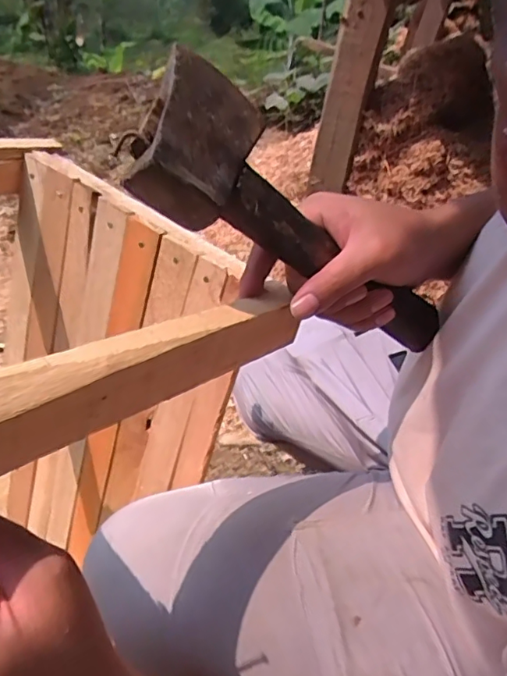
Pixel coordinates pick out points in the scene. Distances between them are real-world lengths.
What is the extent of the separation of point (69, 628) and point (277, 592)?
153 millimetres

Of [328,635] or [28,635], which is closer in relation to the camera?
[28,635]

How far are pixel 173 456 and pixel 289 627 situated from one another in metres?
0.196

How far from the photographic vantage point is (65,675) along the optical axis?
20.9 centimetres

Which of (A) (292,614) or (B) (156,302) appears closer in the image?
(A) (292,614)

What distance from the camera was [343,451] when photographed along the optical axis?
25.38 inches

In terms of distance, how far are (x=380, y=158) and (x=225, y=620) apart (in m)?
1.019

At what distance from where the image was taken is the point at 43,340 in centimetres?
54.4

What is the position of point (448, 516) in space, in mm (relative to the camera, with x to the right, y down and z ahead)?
(116, 106, 308)

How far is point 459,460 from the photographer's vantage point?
1.014 ft

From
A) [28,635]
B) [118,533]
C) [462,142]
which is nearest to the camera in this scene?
[28,635]

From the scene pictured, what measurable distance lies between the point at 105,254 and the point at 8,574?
0.968 feet

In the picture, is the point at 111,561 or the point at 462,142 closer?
the point at 111,561

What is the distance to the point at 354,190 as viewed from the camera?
3.885 ft

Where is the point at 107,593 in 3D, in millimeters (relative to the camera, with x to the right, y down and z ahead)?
(-92, 161, 328)

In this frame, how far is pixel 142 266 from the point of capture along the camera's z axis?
432mm

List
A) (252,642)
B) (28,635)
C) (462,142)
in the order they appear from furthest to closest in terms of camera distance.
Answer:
1. (462,142)
2. (252,642)
3. (28,635)

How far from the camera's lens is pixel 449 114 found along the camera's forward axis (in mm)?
1075

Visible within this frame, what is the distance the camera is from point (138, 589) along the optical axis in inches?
13.00

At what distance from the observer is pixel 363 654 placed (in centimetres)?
32.7

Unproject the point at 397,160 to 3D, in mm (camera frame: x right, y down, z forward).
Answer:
(309, -381, 1114)

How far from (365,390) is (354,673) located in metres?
0.322

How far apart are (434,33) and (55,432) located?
238.6 cm
